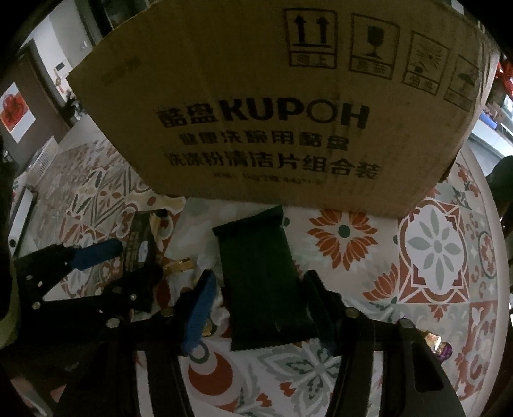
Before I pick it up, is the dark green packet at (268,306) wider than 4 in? no
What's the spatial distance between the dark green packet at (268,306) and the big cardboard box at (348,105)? 4.5 in
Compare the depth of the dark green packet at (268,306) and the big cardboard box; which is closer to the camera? the big cardboard box
